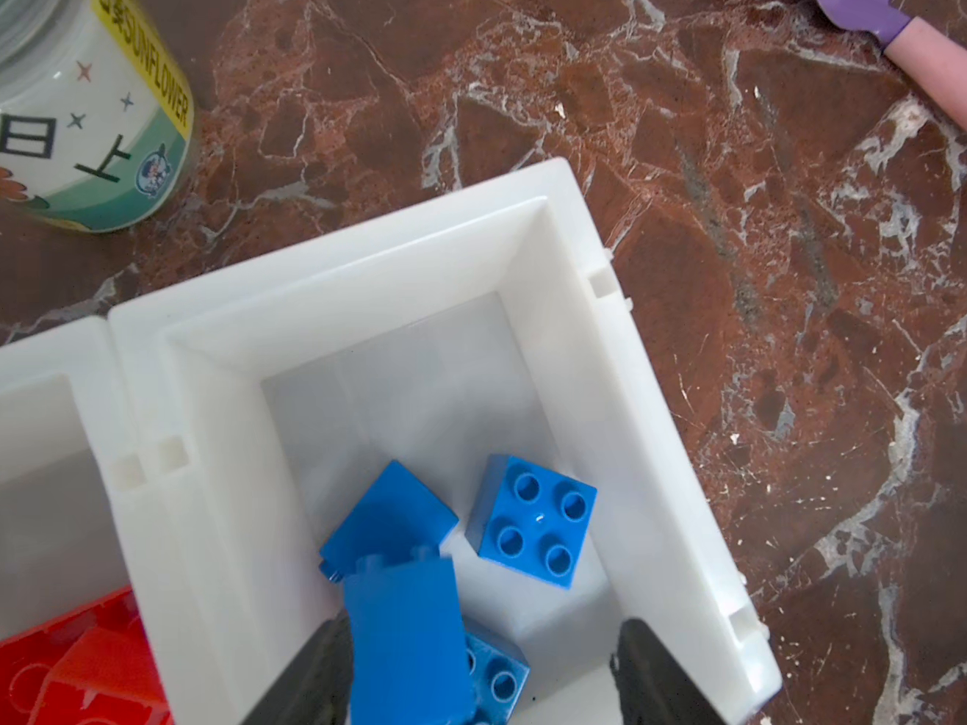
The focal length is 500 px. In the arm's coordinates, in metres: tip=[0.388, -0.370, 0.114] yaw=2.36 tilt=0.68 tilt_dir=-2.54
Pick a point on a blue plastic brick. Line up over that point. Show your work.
Blue plastic brick: pixel (533, 507)
Where the gripper would land: (459, 589)
Gap right in the picture ≈ 0.026 m
Gap up in the picture ≈ 0.020 m
Picture right, in the arm's axes = (cos(yaw), sin(yaw)) = (cos(2.36), sin(2.36)) = (-0.710, 0.704)
Picture up, in the arm's axes = (-sin(yaw), cos(yaw)) = (-0.704, -0.710)
Move = gap right * picture right + gap up * picture up = 0.026 * (-0.710, 0.704) + 0.020 * (-0.704, -0.710) = (-0.033, 0.004) m
Target = tip + move = (0.388, -0.370) + (-0.033, 0.004) = (0.355, -0.366) m
Distance to move = sqrt((-0.033)^2 + 0.004^2) = 0.033 m
Lined up already (within 0.02 m)? 0.033 >= 0.02, so no
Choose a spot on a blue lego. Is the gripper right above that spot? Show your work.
Blue lego: pixel (411, 690)
Where the gripper would land: (459, 589)
Gap right in the picture ≈ -0.013 m
Gap up in the picture ≈ -0.023 m
Picture right, in the arm's axes = (cos(yaw), sin(yaw)) = (cos(2.36), sin(2.36)) = (-0.710, 0.704)
Picture up, in the arm's axes = (-sin(yaw), cos(yaw)) = (-0.704, -0.710)
Move = gap right * picture right + gap up * picture up = -0.013 * (-0.710, 0.704) + (-0.023) * (-0.704, -0.710) = (0.025, 0.007) m
Target = tip + move = (0.388, -0.370) + (0.025, 0.007) = (0.413, -0.363) m
Distance to move = sqrt(0.025^2 + 0.007^2) = 0.026 m
Lined up (within 0.02 m)? 0.026 >= 0.02, so no
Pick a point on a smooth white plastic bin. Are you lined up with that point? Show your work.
Smooth white plastic bin: pixel (430, 338)
Where the gripper would land: (459, 589)
Gap right in the picture ≈ -0.007 m
Gap up in the picture ≈ 0.079 m
Picture right, in the arm's axes = (cos(yaw), sin(yaw)) = (cos(2.36), sin(2.36)) = (-0.710, 0.704)
Picture up, in the arm's axes = (-sin(yaw), cos(yaw)) = (-0.704, -0.710)
Move = gap right * picture right + gap up * picture up = -0.007 * (-0.710, 0.704) + 0.079 * (-0.704, -0.710) = (-0.051, -0.061) m
Target = tip + move = (0.388, -0.370) + (-0.051, -0.061) = (0.337, -0.431) m
Distance to move = sqrt((-0.051)^2 + (-0.061)^2) = 0.080 m
Lined up (within 0.02 m)? 0.080 >= 0.02, so no
